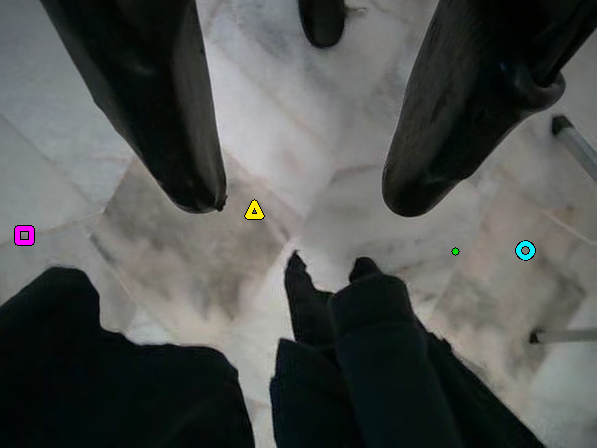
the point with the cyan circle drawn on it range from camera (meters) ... 0.729
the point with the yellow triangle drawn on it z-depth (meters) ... 0.658
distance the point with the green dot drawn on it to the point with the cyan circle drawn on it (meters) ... 0.147
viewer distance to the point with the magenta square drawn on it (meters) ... 0.638
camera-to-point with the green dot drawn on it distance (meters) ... 0.712
